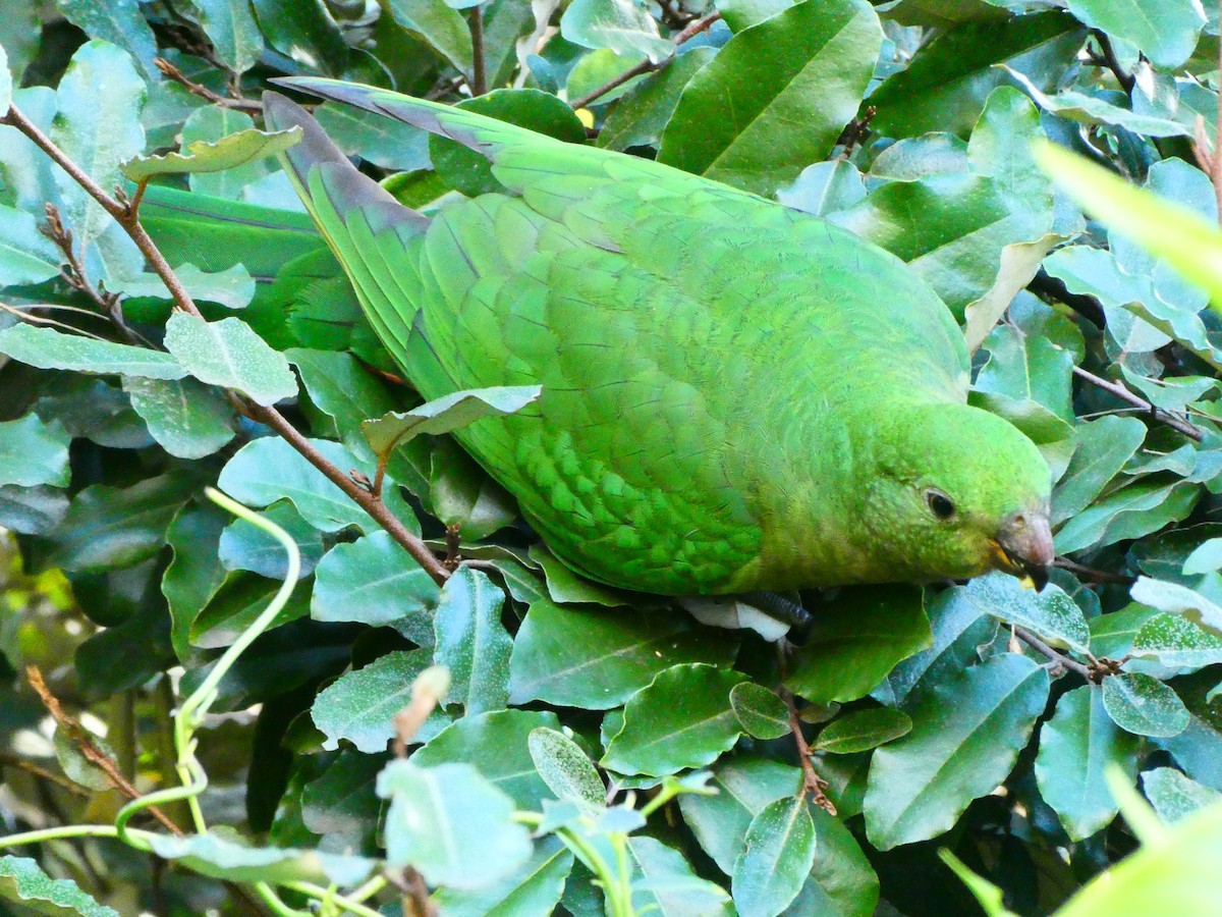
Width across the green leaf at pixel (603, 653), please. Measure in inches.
1.1
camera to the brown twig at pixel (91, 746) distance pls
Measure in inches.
18.2
